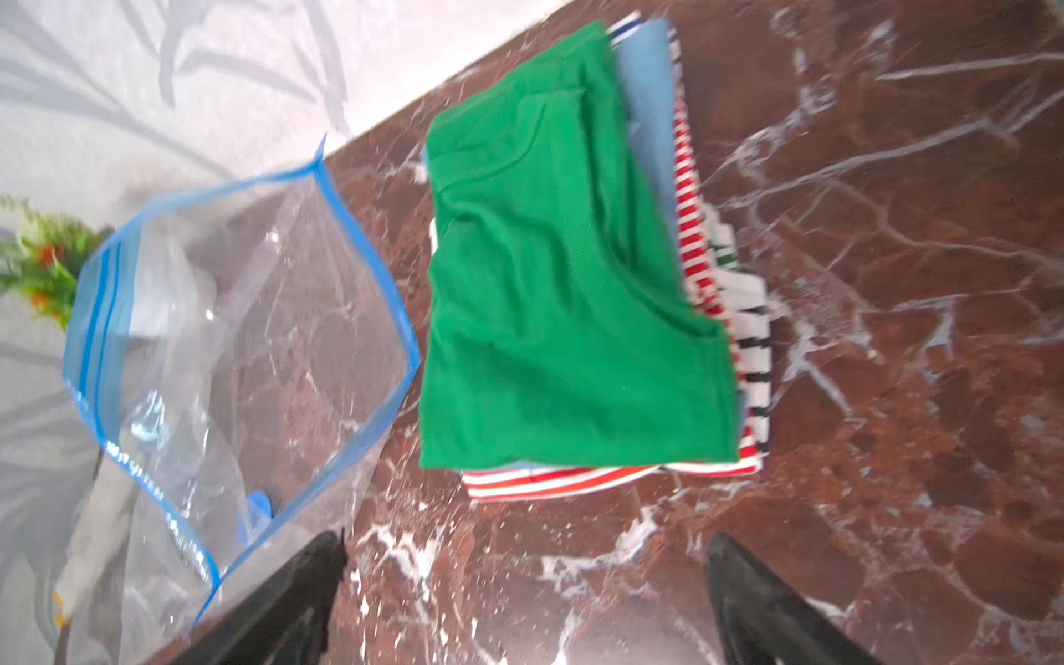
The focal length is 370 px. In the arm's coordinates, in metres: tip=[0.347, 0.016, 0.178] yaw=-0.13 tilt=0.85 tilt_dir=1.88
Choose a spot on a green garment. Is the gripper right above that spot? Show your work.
Green garment: pixel (578, 368)
Going straight down, the gripper lands at: (635, 490)
Gap right in the picture ≈ -0.017 m
Gap up in the picture ≈ 0.065 m
Picture right, in the arm's axes = (cos(yaw), sin(yaw)) = (cos(-0.13), sin(-0.13)) = (0.992, -0.130)
Picture up, in the arm's axes = (-sin(yaw), cos(yaw)) = (0.130, 0.992)
Move = gap right × picture right + gap up × picture up = -0.017 × (0.992, -0.130) + 0.065 × (0.130, 0.992) = (-0.008, 0.067) m
Target = tip + move = (0.347, 0.016) + (-0.008, 0.067) = (0.339, 0.083) m
Length of the move = √((-0.008)² + 0.067²) = 0.067 m
Lined up (within 0.02 m)? 0.067 ≥ 0.02, so no
